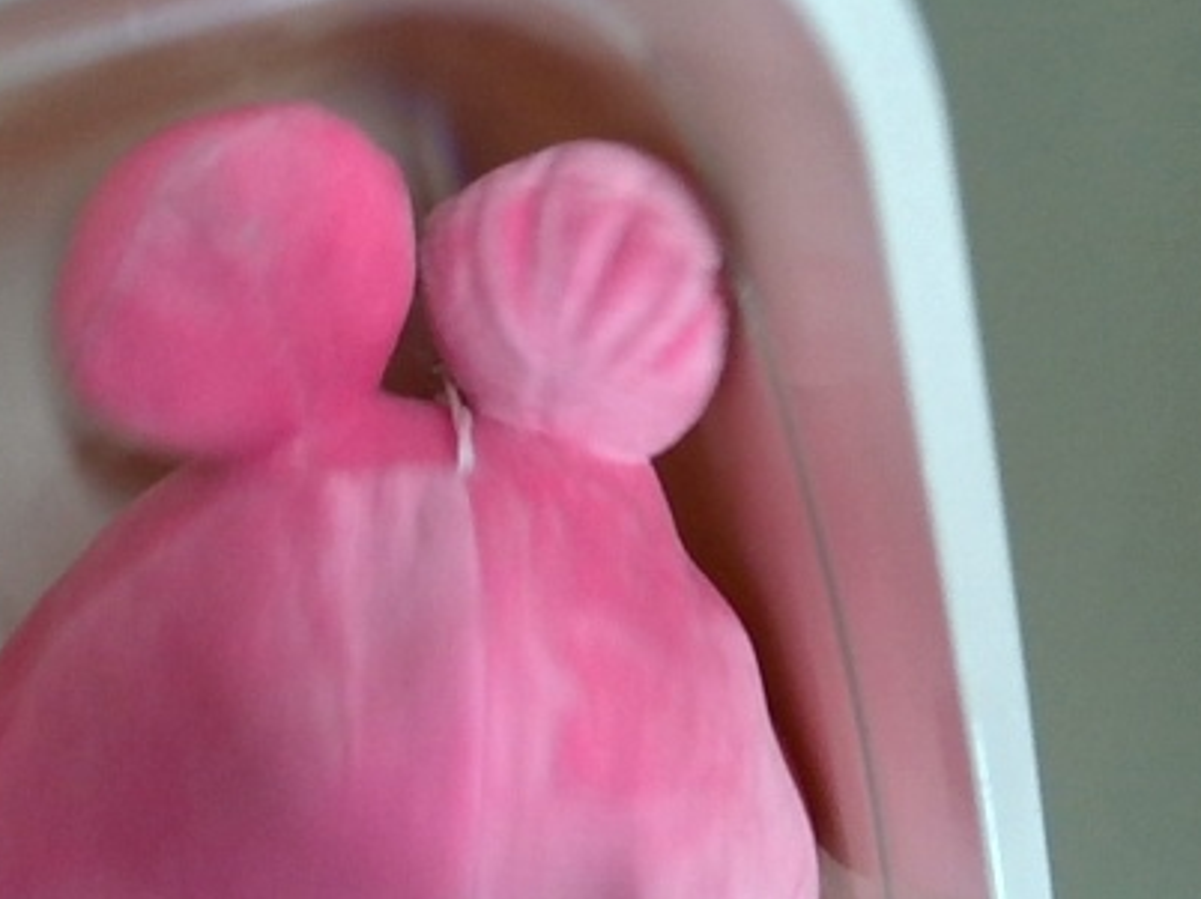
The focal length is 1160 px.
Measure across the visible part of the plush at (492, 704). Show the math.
Real span ≈ 13.5 cm
Endpoints: (8, 643), (775, 740)
Span in the image = √((775 - 8)² + (740 - 643)²) = 773 px
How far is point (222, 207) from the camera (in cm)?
17.7
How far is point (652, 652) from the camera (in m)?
0.190
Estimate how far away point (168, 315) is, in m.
0.181
